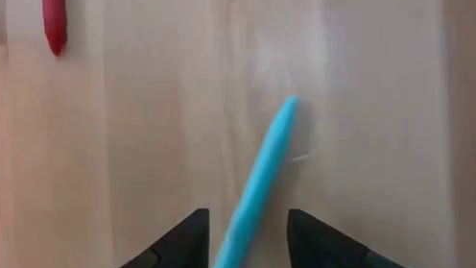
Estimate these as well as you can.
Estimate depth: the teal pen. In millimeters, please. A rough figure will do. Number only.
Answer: 119
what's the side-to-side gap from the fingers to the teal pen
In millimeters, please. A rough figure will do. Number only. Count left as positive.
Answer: -1
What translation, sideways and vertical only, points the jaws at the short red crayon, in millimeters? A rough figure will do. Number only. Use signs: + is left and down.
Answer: (80, -69)
